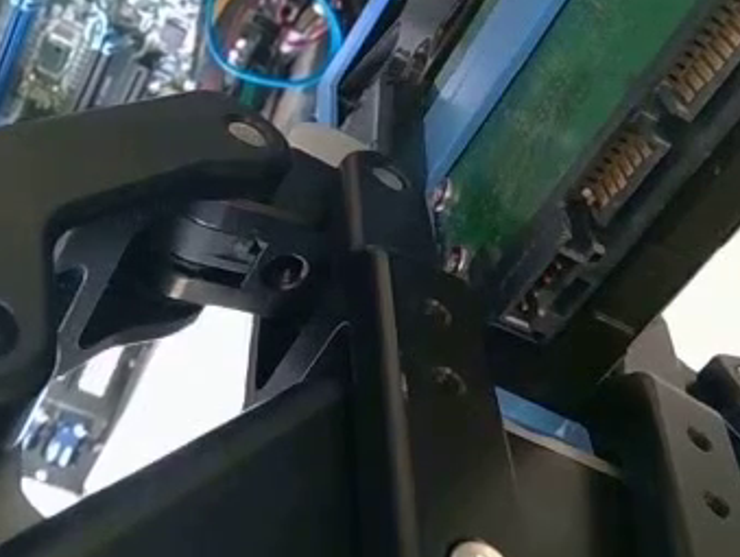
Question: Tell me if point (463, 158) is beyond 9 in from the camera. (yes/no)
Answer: No

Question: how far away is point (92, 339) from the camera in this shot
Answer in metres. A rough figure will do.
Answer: Around 0.10 m.

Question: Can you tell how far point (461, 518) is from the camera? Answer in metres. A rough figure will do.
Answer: About 0.07 m from the camera.

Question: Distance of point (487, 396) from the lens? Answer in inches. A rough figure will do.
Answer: Close to 3 in.

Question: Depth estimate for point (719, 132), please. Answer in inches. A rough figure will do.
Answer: 4 in, roughly.

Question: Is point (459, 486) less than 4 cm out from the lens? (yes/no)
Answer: No

